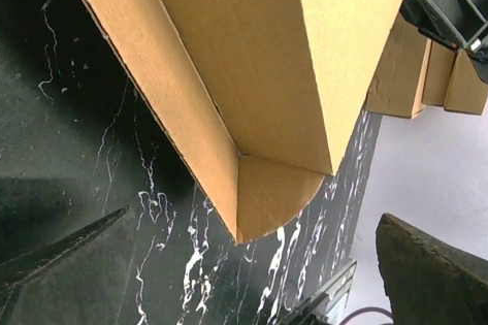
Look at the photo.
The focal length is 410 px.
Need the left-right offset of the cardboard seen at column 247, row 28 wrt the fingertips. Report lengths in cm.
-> 0.3 cm left
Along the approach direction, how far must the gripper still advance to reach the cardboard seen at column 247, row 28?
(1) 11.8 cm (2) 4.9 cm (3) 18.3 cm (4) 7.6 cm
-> 2
